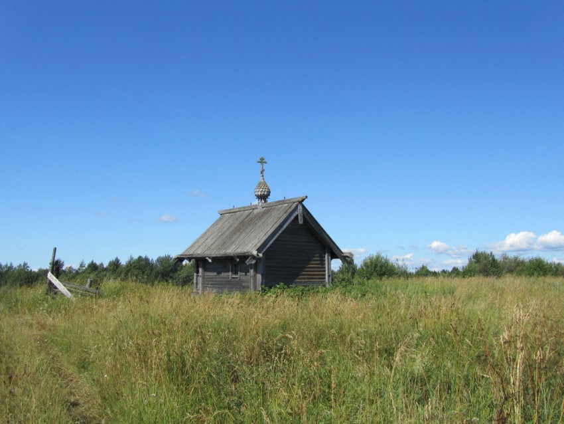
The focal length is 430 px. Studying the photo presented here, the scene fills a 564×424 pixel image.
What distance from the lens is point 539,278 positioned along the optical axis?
80.4ft

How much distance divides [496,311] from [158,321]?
5.92 metres

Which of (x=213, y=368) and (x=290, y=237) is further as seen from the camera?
(x=290, y=237)

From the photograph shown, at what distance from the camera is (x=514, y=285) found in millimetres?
17500

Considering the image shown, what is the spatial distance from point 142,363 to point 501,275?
3335 centimetres

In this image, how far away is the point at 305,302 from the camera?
33.9ft

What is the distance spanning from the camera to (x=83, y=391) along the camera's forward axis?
649 centimetres

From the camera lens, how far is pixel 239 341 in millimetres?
6184

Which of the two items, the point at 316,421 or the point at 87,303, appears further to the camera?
the point at 87,303

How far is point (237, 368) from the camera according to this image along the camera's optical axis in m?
5.12

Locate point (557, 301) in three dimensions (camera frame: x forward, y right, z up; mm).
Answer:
(9969, 6361, -2064)

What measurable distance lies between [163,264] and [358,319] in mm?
32444

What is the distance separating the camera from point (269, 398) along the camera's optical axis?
14.2 ft

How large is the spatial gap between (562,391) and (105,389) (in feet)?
18.3

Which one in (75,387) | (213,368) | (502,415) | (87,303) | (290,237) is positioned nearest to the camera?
(502,415)

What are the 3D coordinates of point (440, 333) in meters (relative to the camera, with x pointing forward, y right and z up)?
(6.20, 2.28, -1.75)

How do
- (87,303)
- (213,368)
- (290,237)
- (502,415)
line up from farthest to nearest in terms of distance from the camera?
(290,237), (87,303), (213,368), (502,415)

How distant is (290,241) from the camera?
20047 mm

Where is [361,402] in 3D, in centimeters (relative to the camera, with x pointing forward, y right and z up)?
(406, 75, -179)

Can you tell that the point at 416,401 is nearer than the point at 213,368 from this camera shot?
Yes

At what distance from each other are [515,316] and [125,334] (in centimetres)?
626

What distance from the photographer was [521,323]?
3699 mm

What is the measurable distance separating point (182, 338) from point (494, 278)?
74.7 ft
